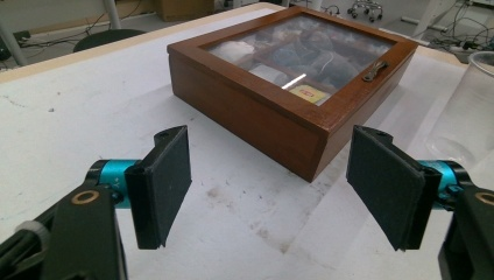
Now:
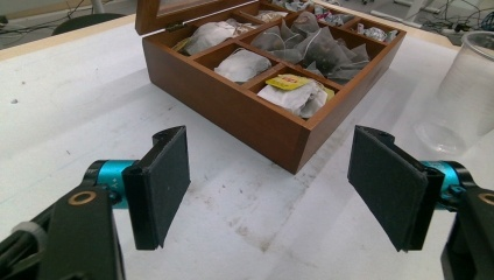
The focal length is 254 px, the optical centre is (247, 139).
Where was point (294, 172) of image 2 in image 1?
[310, 180]
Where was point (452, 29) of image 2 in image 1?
[460, 47]
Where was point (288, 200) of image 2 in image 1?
[305, 206]
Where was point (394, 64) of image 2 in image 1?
[403, 81]
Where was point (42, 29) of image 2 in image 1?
[62, 43]
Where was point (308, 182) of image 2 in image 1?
[323, 190]
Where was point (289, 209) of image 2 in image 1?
[306, 214]
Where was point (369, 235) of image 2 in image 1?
[383, 241]
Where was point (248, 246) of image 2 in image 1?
[269, 248]
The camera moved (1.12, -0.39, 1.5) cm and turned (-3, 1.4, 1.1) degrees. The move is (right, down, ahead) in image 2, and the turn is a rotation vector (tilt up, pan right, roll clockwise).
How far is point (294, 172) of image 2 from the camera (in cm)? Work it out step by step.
Match in image 1: (310, 180)
Lens distortion: small
With the camera's turn undone = (310, 180) rotated by (3, -1.4, -1.1) degrees = (304, 165)
Disparity in x = 304 - 294 = 10 px
Pixels from centre = 304 - 247 = 57 px
Depth = (focal length * move right - pixels from centre * move ahead) / disparity = (254 * 1.12 - 57 * 1.5) / 10 = (284.48 - 85.5) / 10 = 198.98 / 10 = 19.9 cm
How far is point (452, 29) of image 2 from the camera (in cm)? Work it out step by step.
Match in image 1: (460, 47)
Lens distortion: small
With the camera's turn undone = (460, 47) rotated by (3, -1.4, -1.1) degrees = (452, 30)
Disparity in y = 30 - 29 = 1 px, too small to triangulate
Depth ≈ 242.9 cm
